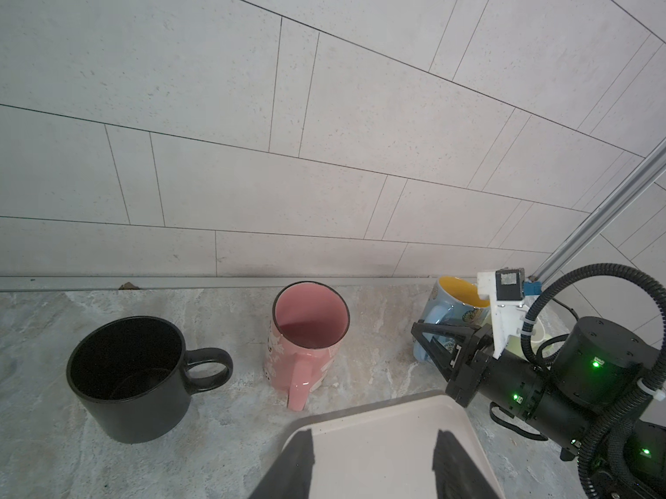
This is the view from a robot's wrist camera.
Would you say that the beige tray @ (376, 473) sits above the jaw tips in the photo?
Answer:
No
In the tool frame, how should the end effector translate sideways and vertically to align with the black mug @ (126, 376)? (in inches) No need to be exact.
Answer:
10 inches to the left, 6 inches down
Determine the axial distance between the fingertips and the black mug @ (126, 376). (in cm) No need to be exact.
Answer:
About 17 centimeters
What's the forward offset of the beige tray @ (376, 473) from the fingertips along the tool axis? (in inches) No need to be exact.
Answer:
About 6 inches
